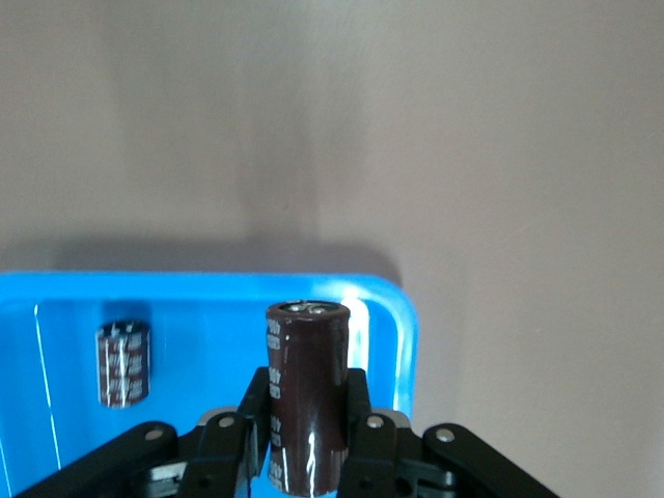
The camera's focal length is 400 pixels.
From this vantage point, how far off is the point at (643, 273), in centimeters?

27.8 cm.

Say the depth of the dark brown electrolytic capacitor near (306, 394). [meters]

0.131 m.

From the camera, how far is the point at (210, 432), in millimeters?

113 mm.

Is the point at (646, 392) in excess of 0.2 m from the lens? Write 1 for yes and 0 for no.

1

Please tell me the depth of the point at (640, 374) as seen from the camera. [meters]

0.298 m.

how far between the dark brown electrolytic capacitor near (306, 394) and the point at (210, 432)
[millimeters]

32 mm.

